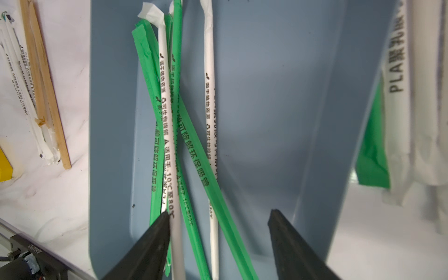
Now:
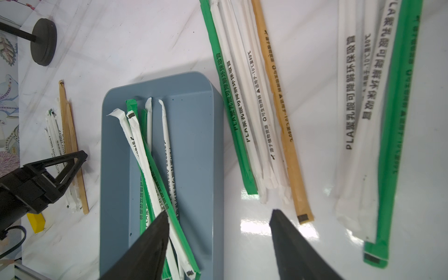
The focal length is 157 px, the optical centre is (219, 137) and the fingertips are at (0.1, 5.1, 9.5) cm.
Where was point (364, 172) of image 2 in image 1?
out of view
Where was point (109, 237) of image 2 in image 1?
[104, 208]
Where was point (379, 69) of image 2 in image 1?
out of view
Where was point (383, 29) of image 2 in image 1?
out of view
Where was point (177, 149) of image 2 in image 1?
[225, 92]
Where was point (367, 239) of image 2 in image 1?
out of view
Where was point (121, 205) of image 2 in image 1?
[122, 167]
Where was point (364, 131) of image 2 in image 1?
out of view
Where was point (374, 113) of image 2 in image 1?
out of view
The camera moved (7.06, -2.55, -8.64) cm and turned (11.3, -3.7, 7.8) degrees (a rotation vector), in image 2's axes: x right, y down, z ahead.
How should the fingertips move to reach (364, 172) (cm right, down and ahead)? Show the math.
Same point in image 1: out of view, so can't triangulate
Depth ~ 12.8 cm
Right of the camera ~ 11.8 cm
Down from the camera ~ 2.7 cm
From the fingertips = (right, down, depth) - fingertips = (11.8, 2.7, 12.8) - (0.1, 5.1, 9.5) = (11.7, -2.4, 3.3) cm
Between the fingers? no
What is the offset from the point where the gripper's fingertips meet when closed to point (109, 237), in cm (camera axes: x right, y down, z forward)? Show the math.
Same point in image 1: (104, 208)
Lens distortion: small, but non-square pixels can throw off triangulation
Depth ~ 23.8 cm
Right of the camera ~ -16.7 cm
Down from the camera ~ 14.2 cm
From the fingertips = (right, down, depth) - fingertips = (-16.7, 14.2, 23.8) - (0.1, 5.1, 9.5) = (-16.8, 9.1, 14.3) cm
Between the fingers? no
